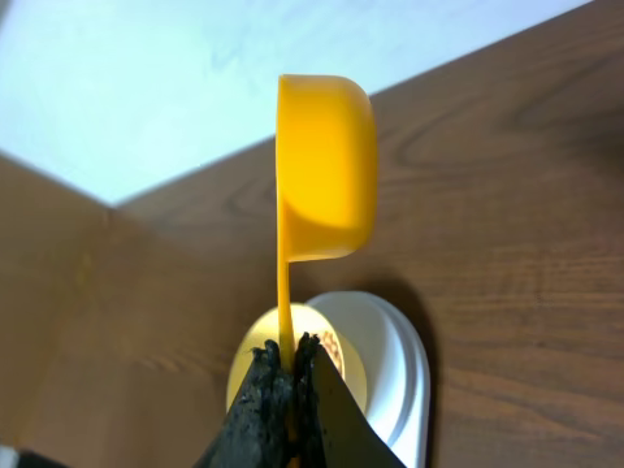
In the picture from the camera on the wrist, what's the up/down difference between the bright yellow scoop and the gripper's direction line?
A correction of 1.7 inches up.

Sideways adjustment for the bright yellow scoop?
It's 0.5 inches right.

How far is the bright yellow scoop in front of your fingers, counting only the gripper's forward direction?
1.6 inches ahead.

